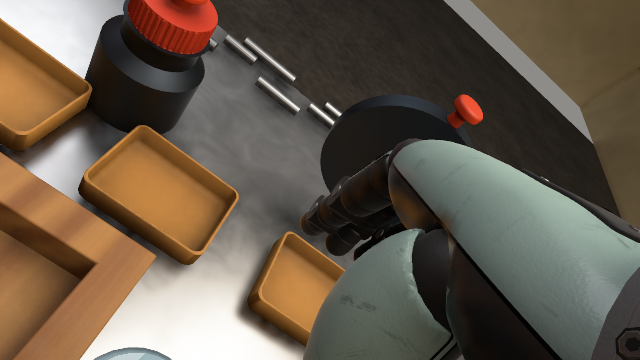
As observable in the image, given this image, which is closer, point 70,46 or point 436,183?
point 436,183

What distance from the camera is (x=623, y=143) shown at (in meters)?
5.176

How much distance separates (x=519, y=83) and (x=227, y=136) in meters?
5.263

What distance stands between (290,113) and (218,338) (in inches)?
13.21

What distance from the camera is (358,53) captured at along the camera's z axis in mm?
2937

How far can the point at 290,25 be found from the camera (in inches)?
102.09

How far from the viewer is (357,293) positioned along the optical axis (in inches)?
3.61

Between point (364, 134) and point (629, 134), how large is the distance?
6022 mm

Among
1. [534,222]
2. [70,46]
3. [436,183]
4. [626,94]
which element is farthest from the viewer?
[626,94]

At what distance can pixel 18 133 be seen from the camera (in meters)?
0.342

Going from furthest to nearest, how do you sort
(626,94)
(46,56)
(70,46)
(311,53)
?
(626,94) → (311,53) → (70,46) → (46,56)

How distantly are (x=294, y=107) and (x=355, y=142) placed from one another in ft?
0.547

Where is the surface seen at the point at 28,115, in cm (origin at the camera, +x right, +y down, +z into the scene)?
(-25.8, -5.7, 38.1)

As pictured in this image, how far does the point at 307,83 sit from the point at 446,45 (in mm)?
2373

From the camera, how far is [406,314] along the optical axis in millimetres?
85

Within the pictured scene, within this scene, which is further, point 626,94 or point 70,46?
point 626,94

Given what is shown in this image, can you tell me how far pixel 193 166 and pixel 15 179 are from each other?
164mm

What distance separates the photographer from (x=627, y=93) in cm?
568.3

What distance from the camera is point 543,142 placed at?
434.7 centimetres

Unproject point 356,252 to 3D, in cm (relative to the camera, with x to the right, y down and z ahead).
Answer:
(1.9, 3.8, 22.3)

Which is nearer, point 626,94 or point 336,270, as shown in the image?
point 336,270

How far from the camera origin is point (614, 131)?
543.2 cm

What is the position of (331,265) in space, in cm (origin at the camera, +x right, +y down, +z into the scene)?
(1.3, 9.3, 47.0)
